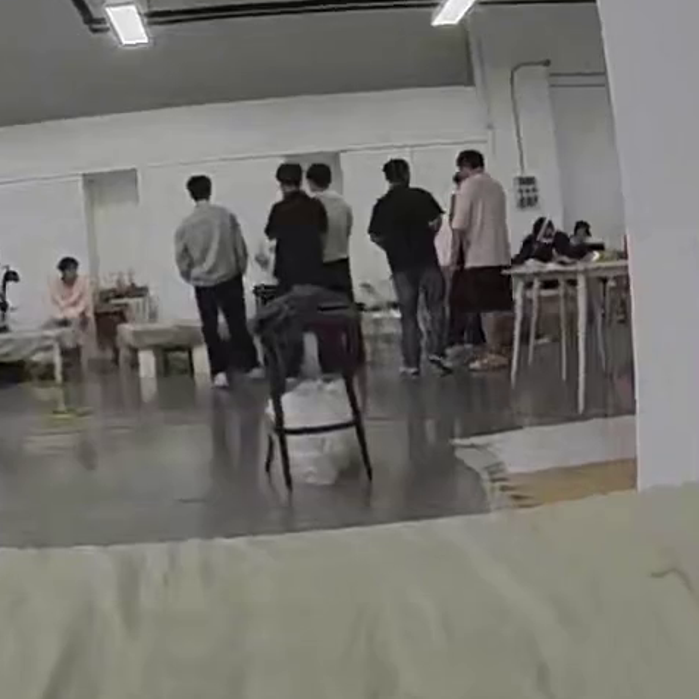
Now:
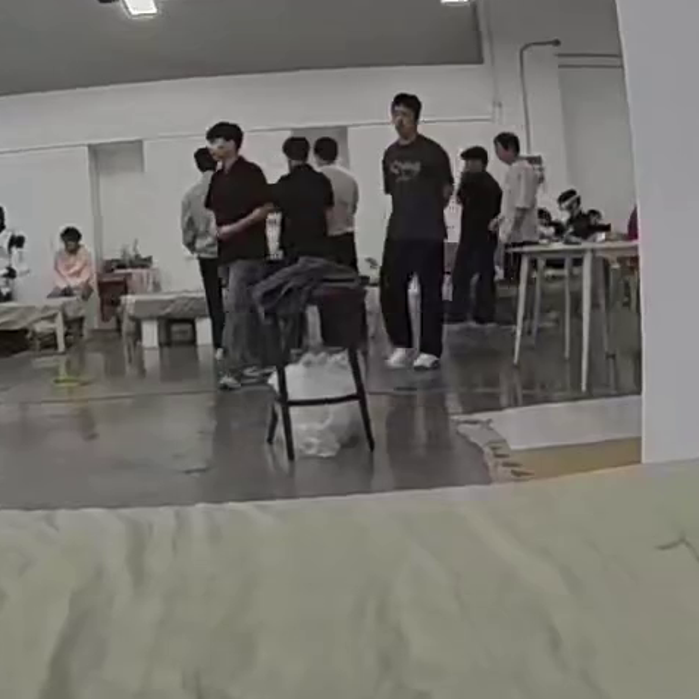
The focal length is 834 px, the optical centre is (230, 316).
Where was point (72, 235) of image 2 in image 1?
[69, 265]
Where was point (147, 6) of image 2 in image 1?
[138, 35]
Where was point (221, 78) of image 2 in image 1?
[213, 106]
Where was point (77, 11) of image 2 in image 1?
[68, 40]
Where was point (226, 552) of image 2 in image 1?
[218, 588]
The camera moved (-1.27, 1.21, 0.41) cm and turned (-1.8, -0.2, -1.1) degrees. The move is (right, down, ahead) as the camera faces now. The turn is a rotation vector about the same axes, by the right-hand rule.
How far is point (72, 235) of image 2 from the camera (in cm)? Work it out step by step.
Match in image 1: (69, 265)
Lens distortion: small
Corrected for the turn = (69, 265) rotated by (1.8, 0.2, 1.1) degrees = (73, 236)
Disparity in x = 73 - 72 = 1 px, too small to triangulate
Estimated depth: about 759.4 cm
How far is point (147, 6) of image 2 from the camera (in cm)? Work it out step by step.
Match in image 1: (138, 35)
Lens distortion: too large to triangulate
Estimated depth: about 767.6 cm
